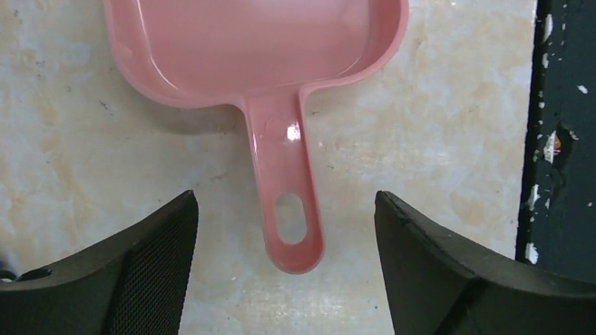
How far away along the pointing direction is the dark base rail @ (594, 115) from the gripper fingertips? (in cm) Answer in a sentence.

Only counting the approach direction, the dark base rail @ (594, 115) is forward of the fingertip plane by 7.3 cm.

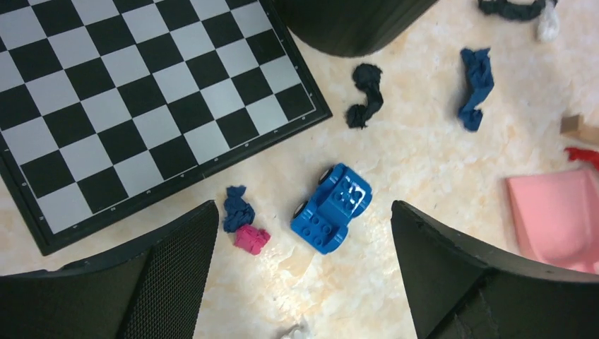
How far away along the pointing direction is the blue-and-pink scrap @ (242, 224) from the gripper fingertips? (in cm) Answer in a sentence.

Only counting the approach direction, the blue-and-pink scrap @ (242, 224) is forward of the fingertip plane by 8.2 cm.

